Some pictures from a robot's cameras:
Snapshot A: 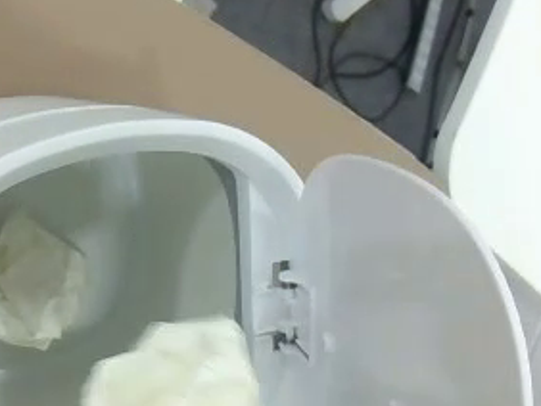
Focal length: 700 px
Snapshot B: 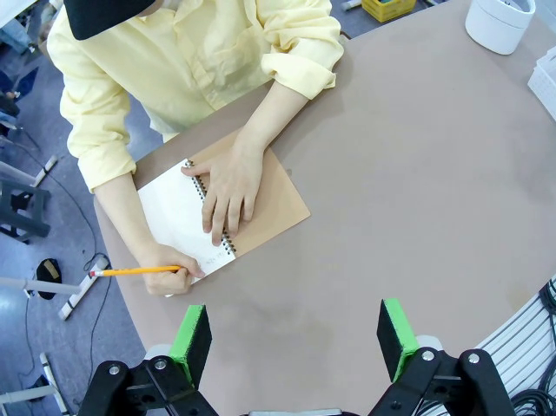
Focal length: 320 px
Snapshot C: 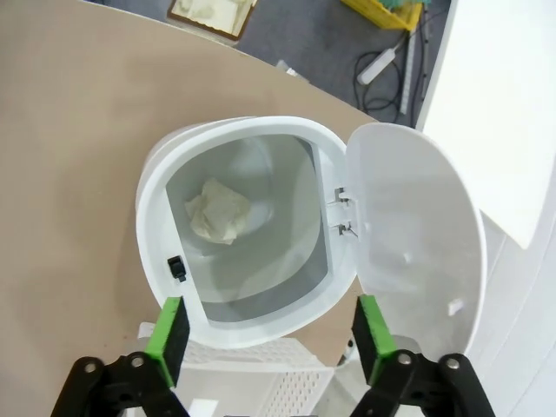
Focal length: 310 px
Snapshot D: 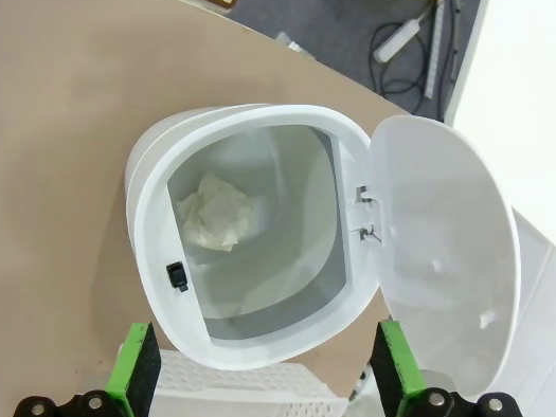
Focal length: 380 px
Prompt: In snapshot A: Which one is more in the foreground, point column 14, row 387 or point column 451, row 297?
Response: Point column 451, row 297.

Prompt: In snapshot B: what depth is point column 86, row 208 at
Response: 165.2 cm.

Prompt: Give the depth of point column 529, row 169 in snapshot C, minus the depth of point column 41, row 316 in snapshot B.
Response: -103.9 cm.

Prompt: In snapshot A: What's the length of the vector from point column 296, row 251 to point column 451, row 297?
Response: 7.7 cm.

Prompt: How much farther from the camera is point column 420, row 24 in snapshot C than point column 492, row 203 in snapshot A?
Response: 89.7 cm.

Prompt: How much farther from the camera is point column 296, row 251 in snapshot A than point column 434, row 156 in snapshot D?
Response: 7.6 cm.

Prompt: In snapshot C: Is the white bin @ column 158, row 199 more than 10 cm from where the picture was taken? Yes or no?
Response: Yes.

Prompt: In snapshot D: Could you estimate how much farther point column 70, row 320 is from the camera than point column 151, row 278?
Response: 11.8 cm.

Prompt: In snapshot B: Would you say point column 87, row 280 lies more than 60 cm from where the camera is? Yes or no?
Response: Yes.

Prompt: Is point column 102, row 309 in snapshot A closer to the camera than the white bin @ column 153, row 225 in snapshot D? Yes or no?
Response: No.

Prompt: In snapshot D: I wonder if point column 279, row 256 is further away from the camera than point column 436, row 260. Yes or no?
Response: Yes.

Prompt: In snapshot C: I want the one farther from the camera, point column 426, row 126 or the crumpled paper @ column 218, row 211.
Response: Point column 426, row 126.

